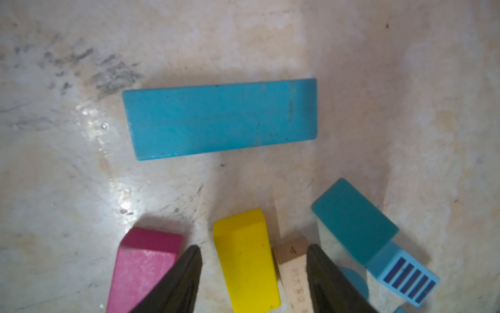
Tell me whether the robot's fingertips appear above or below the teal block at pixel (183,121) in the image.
In the image, the robot's fingertips are below the teal block at pixel (183,121).

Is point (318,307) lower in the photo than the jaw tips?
Yes.

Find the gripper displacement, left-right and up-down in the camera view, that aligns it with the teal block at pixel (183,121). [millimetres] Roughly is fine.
Roughly 32 millimetres left and 65 millimetres up.

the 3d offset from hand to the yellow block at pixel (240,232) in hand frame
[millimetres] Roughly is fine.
About 7 millimetres left, 10 millimetres up and 5 millimetres forward.

